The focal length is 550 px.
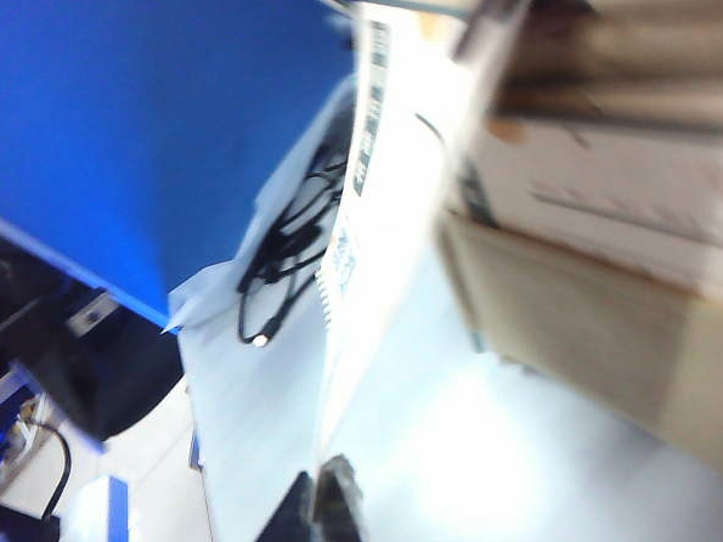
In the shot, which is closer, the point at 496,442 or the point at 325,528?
the point at 325,528

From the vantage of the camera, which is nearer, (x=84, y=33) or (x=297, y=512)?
(x=297, y=512)

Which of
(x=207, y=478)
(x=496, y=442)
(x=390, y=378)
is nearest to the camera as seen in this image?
(x=496, y=442)

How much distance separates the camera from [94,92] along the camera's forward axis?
486mm

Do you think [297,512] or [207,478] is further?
[207,478]

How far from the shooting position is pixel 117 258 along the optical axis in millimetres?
552

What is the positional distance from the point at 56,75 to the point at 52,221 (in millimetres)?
131

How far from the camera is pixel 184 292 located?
539mm

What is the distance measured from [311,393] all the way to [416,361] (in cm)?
8.9

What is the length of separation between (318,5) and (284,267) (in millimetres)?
256

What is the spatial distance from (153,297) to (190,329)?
0.051 meters

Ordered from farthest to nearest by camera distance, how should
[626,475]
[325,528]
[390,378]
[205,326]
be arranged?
[205,326] > [390,378] > [626,475] > [325,528]

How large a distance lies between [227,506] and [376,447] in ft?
0.414

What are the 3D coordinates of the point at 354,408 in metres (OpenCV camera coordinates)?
(-0.004, 0.082, 0.331)

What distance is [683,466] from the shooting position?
0.630 feet

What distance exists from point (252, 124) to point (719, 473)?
482 mm

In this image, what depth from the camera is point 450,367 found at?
0.295 m

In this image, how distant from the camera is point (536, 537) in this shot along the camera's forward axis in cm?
21.4

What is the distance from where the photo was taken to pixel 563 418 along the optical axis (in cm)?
23.3

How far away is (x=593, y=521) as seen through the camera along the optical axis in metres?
0.203

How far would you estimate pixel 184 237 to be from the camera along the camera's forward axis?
0.569 meters

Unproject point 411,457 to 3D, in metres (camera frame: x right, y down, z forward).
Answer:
(0.025, 0.094, 0.280)

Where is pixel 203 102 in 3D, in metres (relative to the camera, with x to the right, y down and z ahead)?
(-0.150, -0.160, 0.525)
